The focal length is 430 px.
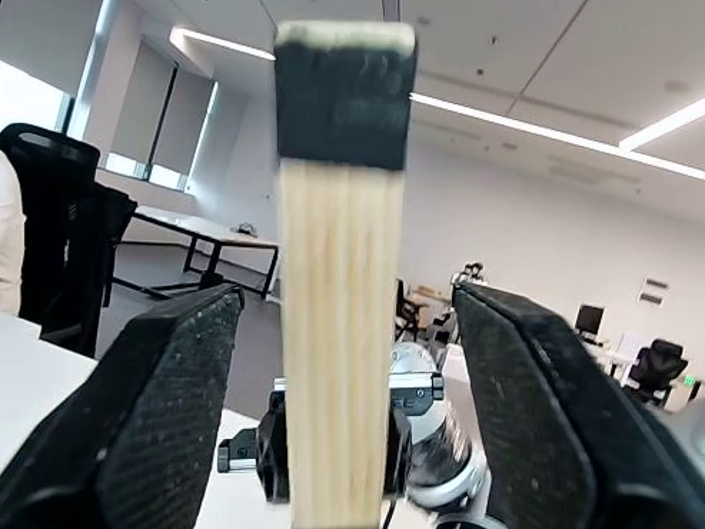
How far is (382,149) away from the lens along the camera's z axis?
0.089 m

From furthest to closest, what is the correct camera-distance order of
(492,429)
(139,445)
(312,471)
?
(312,471) → (492,429) → (139,445)

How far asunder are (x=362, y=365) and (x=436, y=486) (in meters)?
0.289

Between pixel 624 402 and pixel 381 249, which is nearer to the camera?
pixel 624 402

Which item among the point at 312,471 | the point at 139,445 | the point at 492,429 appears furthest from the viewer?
the point at 312,471

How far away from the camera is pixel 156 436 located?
6.1 centimetres

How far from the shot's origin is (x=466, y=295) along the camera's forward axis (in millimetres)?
96

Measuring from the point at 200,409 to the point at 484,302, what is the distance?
2.28 inches

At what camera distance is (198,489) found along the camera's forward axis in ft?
0.251

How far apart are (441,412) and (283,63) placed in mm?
283

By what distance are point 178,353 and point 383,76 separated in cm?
6.4

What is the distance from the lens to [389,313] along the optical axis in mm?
100

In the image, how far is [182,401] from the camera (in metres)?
0.070

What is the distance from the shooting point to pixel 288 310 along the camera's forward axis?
3.82 inches

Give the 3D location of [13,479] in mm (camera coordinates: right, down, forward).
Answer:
(-39, 25, 49)

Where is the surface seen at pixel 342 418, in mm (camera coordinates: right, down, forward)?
(-3, 38, 107)

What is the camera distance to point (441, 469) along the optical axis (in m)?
0.333

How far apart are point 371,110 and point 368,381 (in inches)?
2.42

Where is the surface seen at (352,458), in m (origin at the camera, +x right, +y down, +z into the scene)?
(0.000, 0.049, 0.111)

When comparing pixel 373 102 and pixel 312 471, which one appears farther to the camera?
pixel 312 471

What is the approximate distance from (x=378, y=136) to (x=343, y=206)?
0.052 feet

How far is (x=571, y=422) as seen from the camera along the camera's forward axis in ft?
0.184

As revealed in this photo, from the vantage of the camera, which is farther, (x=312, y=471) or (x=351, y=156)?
(x=312, y=471)
